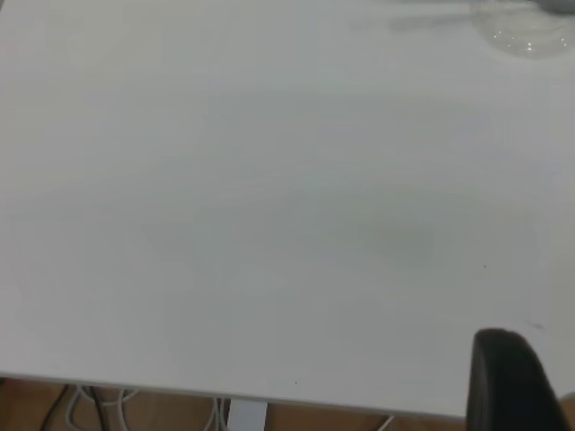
What's the range from the camera to the spot at <294, 420>?
1) 112.9 centimeters
2) 227.1 centimeters
Answer: 1
How far into the scene is the spot at <219, 291>, counting from the camera?
1) 12.6 centimeters
2) 24.7 centimeters
3) 48.5 centimeters
4) 95.3 centimeters
Answer: 3
Estimate depth: the spot at <159, 126>.
1) 54.2 centimeters
2) 182.4 centimeters
3) 29.5 centimeters
4) 99.4 centimeters
Answer: 1
Work out how far the spot at <540, 95> is from the camera's viewpoint.
1) 52.4 centimeters
2) 25.2 centimeters
Answer: 1
Need to know the nearer one: the spot at <540, 200> or the spot at <72, 408>.
1) the spot at <72, 408>
2) the spot at <540, 200>
Answer: 2
Distance from the spot at <159, 126> to the spot at <219, 291>?
1) 13.6 centimeters
2) 32.3 centimeters
3) 20.9 centimeters
4) 49.7 centimeters
Answer: 1
What distance separates the spot at <167, 1> from the camera?
1) 29.3 centimeters
2) 58.8 centimeters
Answer: 2
Tell me the distance between the spot at <72, 408> and the spot at <294, 420>.
1) 17.5 centimeters
2) 35.2 centimeters
Answer: 2
